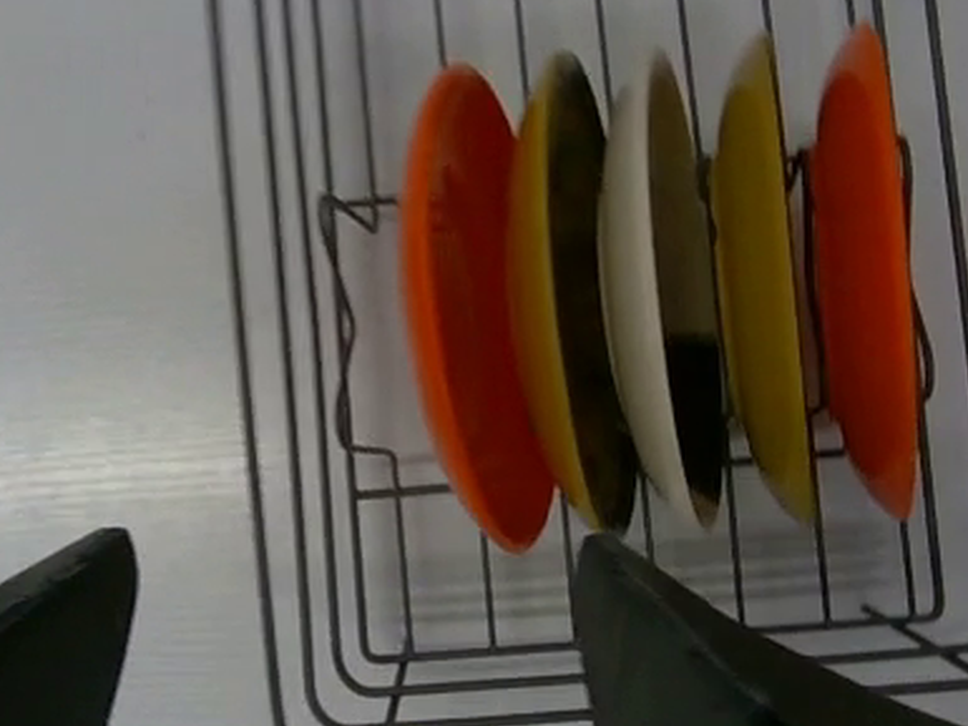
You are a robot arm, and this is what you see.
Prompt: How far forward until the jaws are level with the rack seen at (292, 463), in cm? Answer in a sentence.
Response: The forward offset of the rack seen at (292, 463) from the gripper's fingertips along the approach axis is 15.7 centimetres.

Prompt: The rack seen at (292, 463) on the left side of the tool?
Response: Yes.

